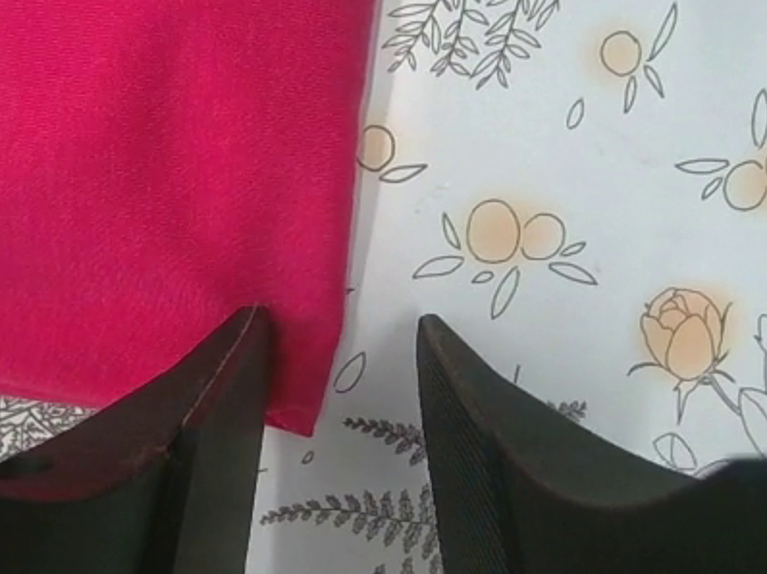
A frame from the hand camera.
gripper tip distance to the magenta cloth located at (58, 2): 0.082 m
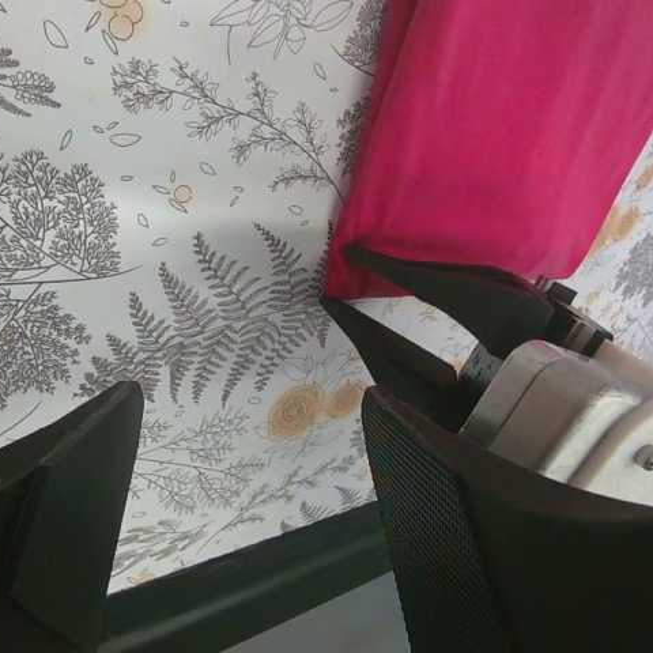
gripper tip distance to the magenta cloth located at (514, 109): 0.206 m
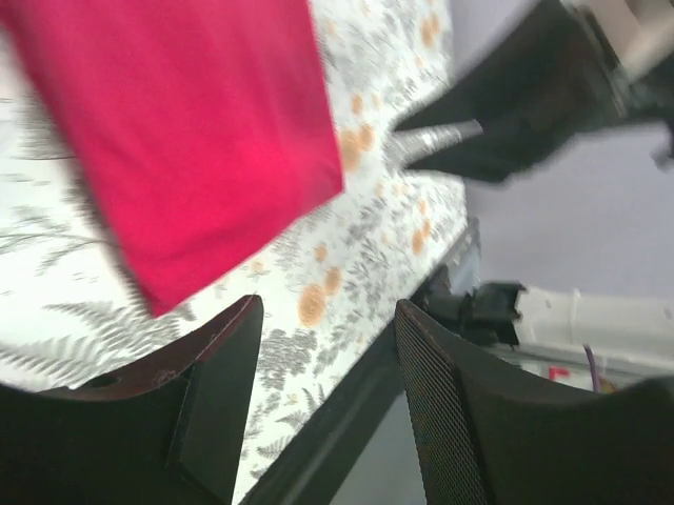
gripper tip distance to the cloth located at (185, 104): 0.175 m
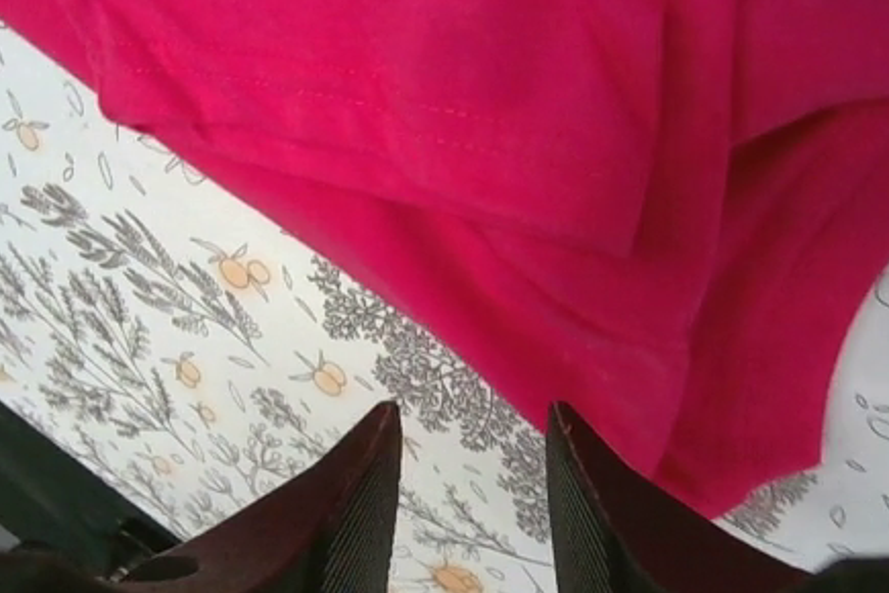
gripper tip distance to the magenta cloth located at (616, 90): 0.068 m
